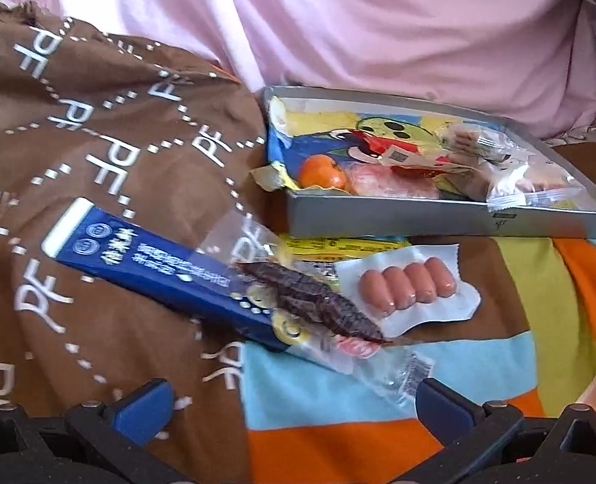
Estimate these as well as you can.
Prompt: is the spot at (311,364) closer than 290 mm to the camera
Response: yes

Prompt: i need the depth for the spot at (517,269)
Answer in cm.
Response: ~25.7 cm

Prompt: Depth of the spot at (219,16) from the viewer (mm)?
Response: ~364 mm

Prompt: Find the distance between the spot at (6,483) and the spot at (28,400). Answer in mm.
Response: ~108 mm

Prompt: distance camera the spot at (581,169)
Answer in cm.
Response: ~38.7 cm

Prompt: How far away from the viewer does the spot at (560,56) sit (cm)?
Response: ~47.7 cm

